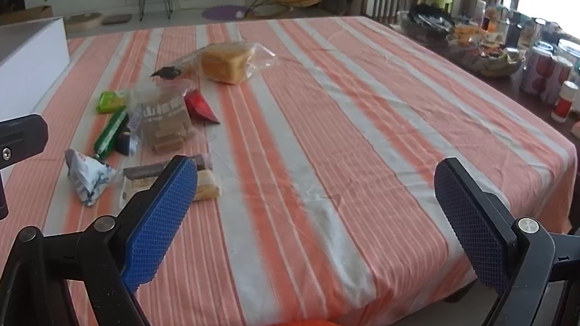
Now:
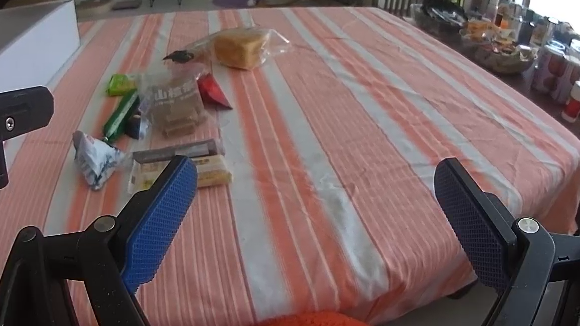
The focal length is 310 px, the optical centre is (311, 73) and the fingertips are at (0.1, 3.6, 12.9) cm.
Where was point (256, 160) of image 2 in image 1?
[244, 174]
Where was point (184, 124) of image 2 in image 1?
[173, 139]
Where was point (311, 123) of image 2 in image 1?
[297, 135]
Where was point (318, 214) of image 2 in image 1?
[305, 226]
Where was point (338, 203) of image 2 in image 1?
[324, 214]
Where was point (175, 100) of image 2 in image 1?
[164, 116]
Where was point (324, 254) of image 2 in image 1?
[312, 264]
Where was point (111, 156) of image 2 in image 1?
[103, 173]
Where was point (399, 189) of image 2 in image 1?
[385, 198]
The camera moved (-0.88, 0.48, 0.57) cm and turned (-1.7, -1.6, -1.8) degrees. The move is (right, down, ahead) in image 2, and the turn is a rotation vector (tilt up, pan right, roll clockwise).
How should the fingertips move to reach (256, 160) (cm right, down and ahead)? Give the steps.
Same point in image 1: (244, 174)
Lens distortion: small
Corrected for the turn = (244, 174) rotated by (1.7, 1.6, 1.8) degrees = (251, 161)
Parallax in x = 251 − 256 = -5 px, too small to triangulate
Depth ≈ 30.4 cm
Right of the camera ≈ -5.6 cm
Down from the camera ≈ 8.9 cm
Offset = (right, down, depth) − fingertips = (-5.6, 8.9, 30.4) − (0.1, 3.6, 12.9) = (-5.7, 5.3, 17.5) cm
Is that point where the fingertips would close? no
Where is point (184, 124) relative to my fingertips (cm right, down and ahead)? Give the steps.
Same point in image 1: (173, 139)
Lens distortion: too large to triangulate
Depth ≈ 32.3 cm
Right of the camera ≈ -14.2 cm
Down from the camera ≈ 5.7 cm
Offset = (right, down, depth) − fingertips = (-14.2, 5.7, 32.3) − (0.1, 3.6, 12.9) = (-14.3, 2.1, 19.4) cm
Is that point where the fingertips would close? no
